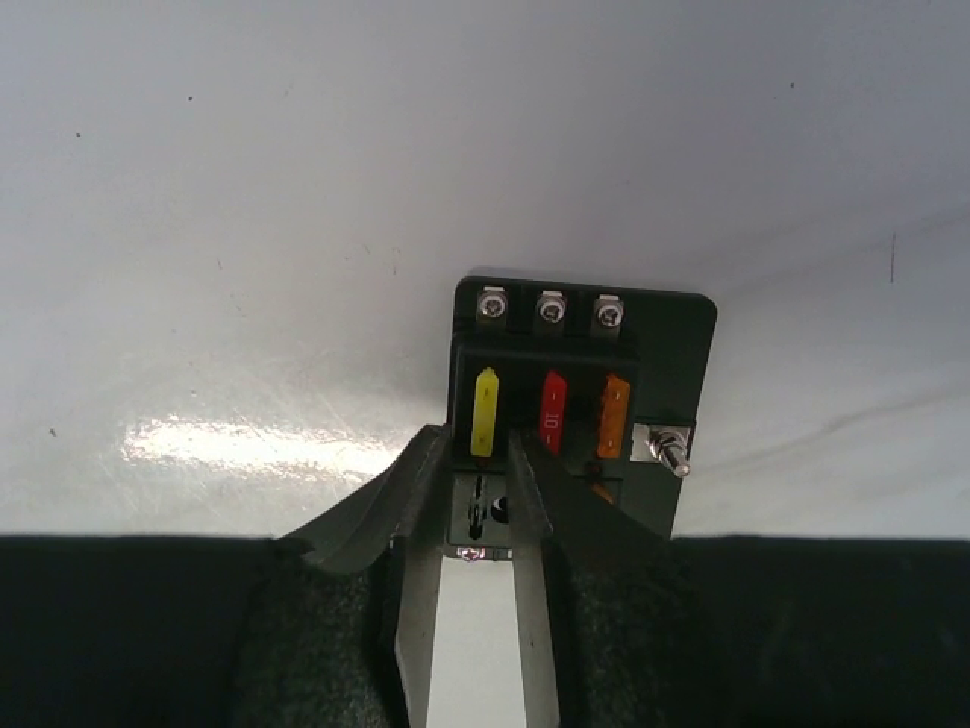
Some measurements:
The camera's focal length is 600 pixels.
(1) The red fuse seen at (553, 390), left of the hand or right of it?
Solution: right
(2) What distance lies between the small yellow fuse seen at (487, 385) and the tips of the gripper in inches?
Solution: around 0.6 inches
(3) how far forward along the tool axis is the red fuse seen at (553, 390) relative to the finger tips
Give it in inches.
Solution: around 0.3 inches
